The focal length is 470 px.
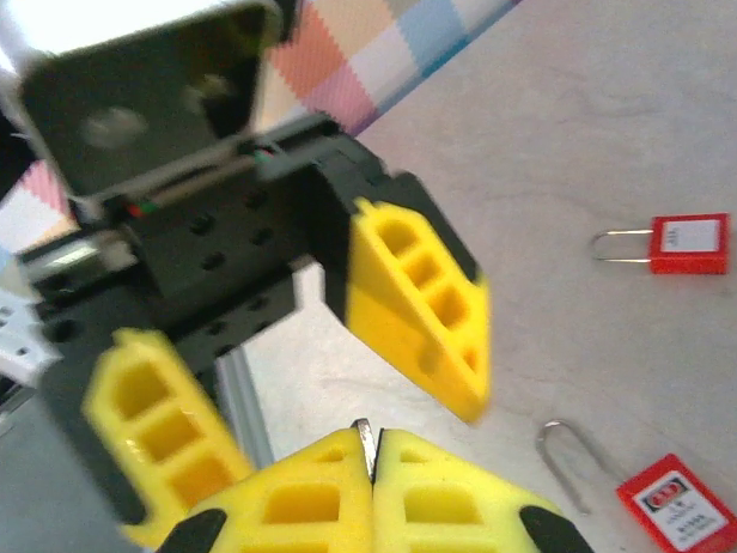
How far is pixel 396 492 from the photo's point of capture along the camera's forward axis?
0.067 m

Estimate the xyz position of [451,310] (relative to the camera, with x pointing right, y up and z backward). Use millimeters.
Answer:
(23, -10, -132)

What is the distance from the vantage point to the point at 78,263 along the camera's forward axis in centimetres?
11.6

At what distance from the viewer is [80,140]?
0.080m

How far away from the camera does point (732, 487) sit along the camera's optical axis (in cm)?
25.1

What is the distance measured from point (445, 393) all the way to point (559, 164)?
0.380m

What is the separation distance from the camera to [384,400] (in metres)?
0.395

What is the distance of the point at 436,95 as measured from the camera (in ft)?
2.073

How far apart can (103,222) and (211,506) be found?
0.289 ft

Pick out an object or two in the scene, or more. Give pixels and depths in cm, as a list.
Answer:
- key (365, 437): 8.6 cm

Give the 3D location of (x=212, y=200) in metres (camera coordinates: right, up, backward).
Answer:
(-0.041, 0.020, -0.123)

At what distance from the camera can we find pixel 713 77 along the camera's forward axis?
413mm

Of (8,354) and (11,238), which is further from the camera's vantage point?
(11,238)

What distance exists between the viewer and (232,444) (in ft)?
0.330

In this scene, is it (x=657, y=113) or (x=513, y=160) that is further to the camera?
(x=513, y=160)

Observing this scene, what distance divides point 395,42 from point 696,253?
51.8 cm

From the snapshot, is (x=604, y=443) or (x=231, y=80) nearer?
(x=231, y=80)

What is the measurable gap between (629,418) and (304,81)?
1.873ft
